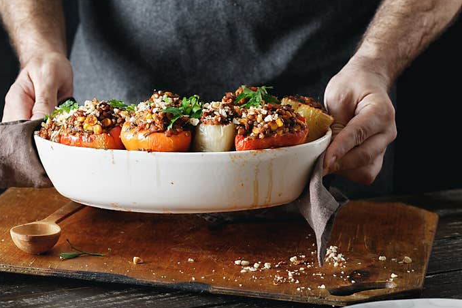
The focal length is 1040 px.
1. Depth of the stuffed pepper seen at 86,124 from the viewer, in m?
1.170 m.
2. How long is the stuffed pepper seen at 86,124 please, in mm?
93 mm.
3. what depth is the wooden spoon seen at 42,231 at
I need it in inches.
47.6 in.
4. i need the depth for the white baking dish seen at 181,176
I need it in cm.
112.6 cm.
